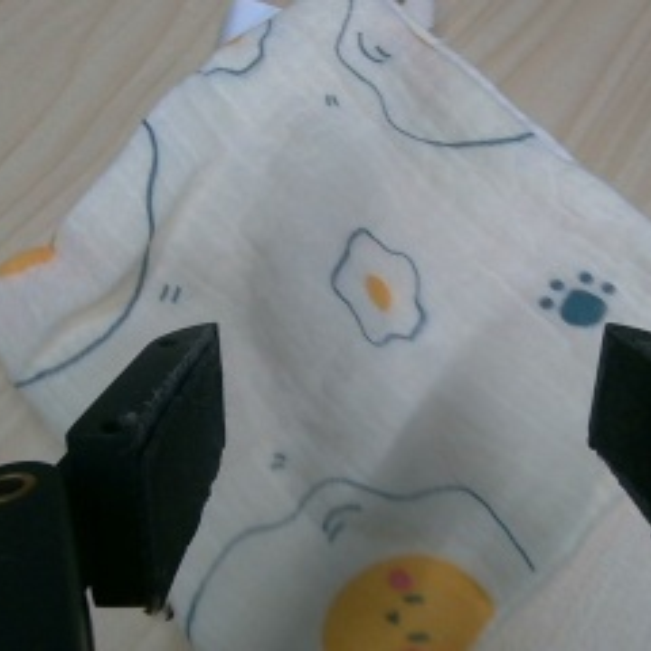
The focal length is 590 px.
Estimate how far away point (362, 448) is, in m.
0.14
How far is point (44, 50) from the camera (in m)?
0.19
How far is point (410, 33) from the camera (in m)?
0.18
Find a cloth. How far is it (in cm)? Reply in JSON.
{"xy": [334, 207], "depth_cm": 15.9}
